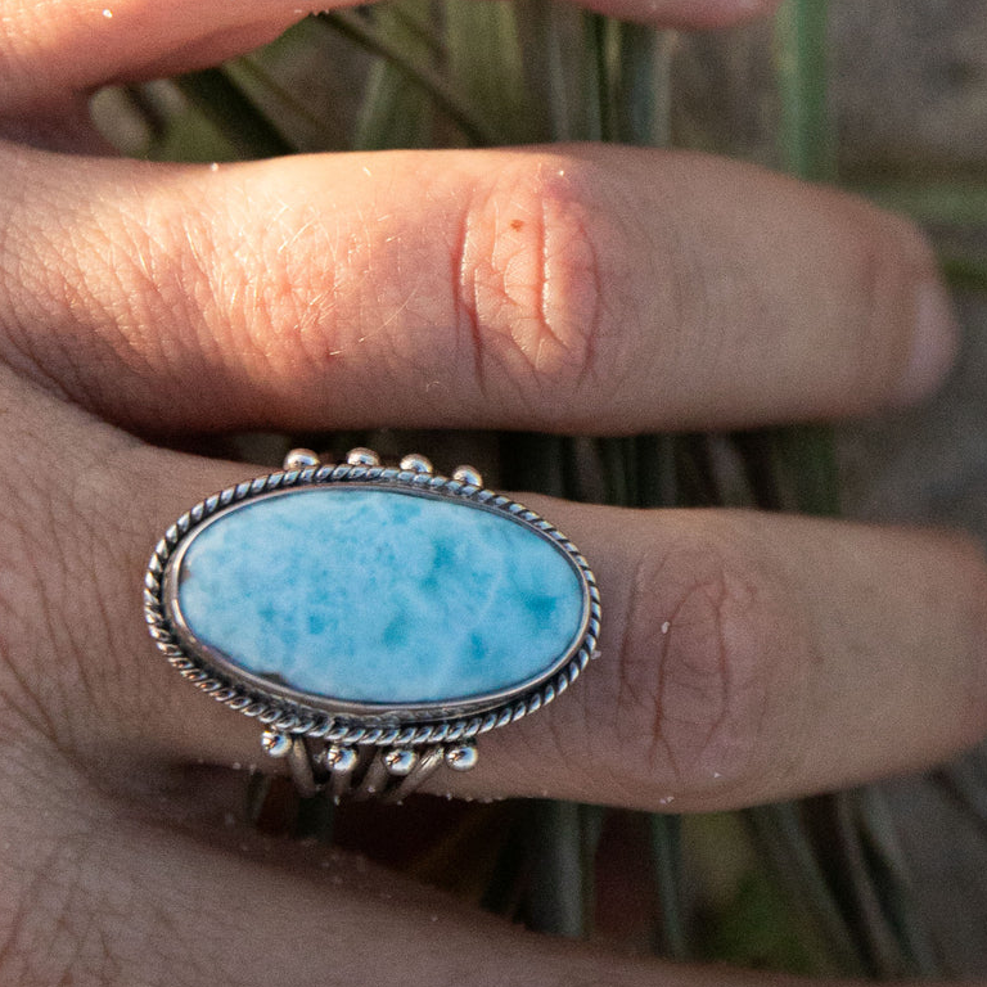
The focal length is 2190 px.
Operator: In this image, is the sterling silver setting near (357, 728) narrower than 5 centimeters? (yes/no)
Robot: yes
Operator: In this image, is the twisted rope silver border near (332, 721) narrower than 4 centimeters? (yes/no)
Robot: yes
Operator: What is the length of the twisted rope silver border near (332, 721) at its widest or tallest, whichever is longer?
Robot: 2.9 centimeters
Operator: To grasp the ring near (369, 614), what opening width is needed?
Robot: 2.1 centimeters
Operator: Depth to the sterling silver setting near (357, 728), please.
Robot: 14.0 centimeters
